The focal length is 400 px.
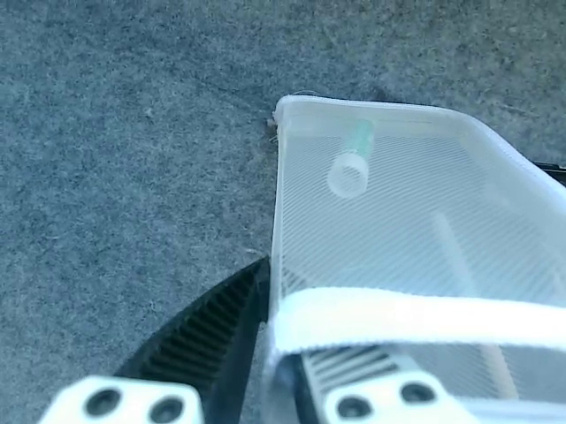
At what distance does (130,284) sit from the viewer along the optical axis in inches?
10.73

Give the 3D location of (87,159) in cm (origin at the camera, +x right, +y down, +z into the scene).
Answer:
(-13.1, -3.6, 27.2)

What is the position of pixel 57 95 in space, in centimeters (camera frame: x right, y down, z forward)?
(-15.2, -7.9, 27.1)

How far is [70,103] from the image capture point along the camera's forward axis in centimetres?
27.1

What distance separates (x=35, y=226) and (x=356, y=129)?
0.225 metres

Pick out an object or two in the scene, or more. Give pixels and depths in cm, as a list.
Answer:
- small green-capped tube (350, 163): 25.5 cm

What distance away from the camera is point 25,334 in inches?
10.82

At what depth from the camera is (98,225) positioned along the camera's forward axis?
0.272m

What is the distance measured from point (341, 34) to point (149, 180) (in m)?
0.159

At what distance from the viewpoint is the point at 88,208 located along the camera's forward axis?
272 millimetres

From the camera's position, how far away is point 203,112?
0.268m

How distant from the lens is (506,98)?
0.847 ft

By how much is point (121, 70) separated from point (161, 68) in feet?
0.088

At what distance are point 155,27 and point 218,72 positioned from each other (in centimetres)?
5.2

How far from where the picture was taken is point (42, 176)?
273 millimetres
